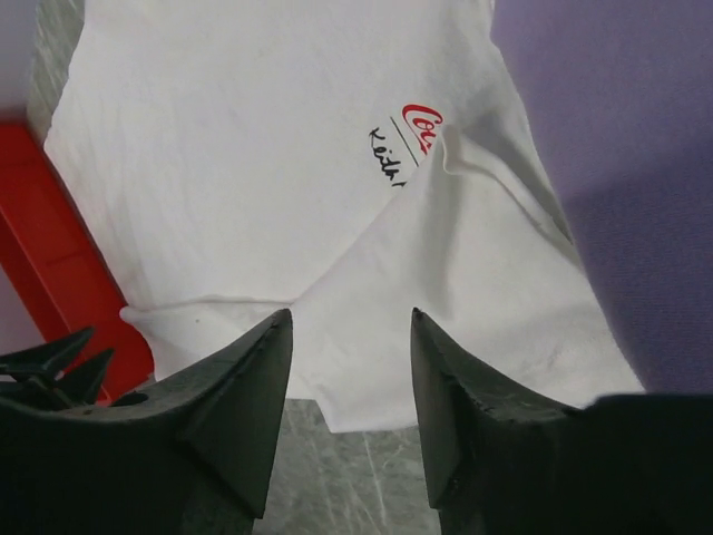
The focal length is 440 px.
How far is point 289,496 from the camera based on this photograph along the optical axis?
51.8 centimetres

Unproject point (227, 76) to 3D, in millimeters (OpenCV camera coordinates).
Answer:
(-91, -125, 287)

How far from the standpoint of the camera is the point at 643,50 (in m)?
0.089

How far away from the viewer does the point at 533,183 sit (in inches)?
7.29

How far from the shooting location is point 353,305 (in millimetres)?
295

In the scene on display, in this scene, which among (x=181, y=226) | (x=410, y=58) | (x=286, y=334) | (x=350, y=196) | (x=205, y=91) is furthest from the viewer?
(x=181, y=226)

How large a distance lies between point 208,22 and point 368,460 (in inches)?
13.59

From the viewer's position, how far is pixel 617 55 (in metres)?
0.093

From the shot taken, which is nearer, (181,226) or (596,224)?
(596,224)

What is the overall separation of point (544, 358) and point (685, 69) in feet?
0.516

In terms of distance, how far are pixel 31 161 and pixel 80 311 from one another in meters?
0.226

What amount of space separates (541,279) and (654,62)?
4.85 inches

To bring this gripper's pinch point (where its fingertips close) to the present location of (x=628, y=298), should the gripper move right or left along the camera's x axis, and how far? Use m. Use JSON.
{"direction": "right", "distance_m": 0.068}

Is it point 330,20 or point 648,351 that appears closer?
point 648,351

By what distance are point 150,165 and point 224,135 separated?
138mm

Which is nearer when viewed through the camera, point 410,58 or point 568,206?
point 568,206

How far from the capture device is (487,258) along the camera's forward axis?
0.214 meters

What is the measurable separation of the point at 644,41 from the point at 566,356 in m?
0.153

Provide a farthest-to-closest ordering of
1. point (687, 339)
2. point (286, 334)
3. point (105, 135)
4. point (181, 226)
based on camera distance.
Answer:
point (105, 135) > point (181, 226) > point (286, 334) > point (687, 339)

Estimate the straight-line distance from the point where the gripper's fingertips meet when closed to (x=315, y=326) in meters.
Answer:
0.187

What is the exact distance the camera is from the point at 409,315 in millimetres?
264

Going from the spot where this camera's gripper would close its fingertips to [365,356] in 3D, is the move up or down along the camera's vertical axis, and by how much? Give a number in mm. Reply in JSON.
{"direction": "down", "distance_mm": 45}

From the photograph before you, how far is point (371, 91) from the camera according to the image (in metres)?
0.220

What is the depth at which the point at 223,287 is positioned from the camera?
0.411 m

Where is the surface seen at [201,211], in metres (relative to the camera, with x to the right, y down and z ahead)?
(-0.143, -0.047, 0.381)

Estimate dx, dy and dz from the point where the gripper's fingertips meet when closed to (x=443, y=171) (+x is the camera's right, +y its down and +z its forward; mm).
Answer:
(43, -64, 61)

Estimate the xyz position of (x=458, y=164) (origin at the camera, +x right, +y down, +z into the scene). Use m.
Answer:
(0.043, -0.047, 0.204)
